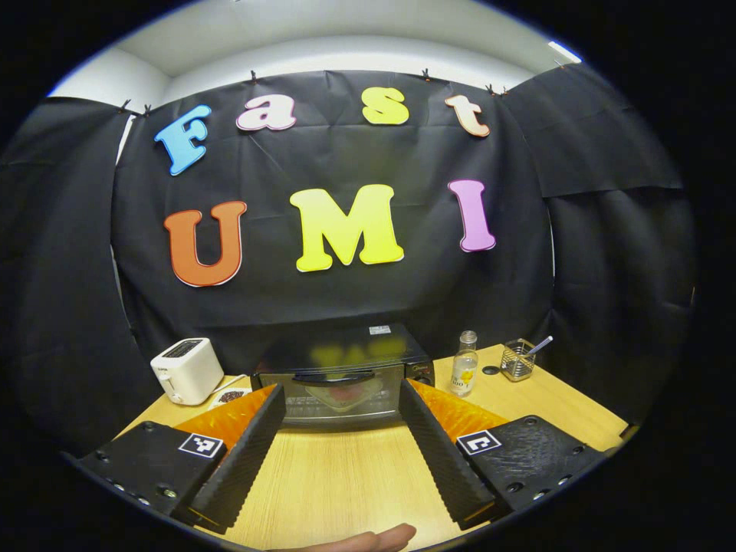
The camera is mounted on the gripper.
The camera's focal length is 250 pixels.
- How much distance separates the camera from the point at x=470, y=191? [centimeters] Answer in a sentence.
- The point at x=470, y=191 appears at a camera distance of 75.6 cm.
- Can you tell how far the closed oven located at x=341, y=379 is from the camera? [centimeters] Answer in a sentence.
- The z-distance from the camera to the closed oven located at x=341, y=379 is 35.6 cm.
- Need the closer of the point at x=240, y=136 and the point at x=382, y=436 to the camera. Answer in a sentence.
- Looking at the point at x=240, y=136 and the point at x=382, y=436, what sits nearer the lens is the point at x=382, y=436.
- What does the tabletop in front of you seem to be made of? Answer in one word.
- Wood
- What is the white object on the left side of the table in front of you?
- It is a white toaster.
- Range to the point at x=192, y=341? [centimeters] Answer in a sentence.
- From where the picture was taken, the point at x=192, y=341 is about 57.3 cm away.
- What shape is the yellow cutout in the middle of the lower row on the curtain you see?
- The letter M
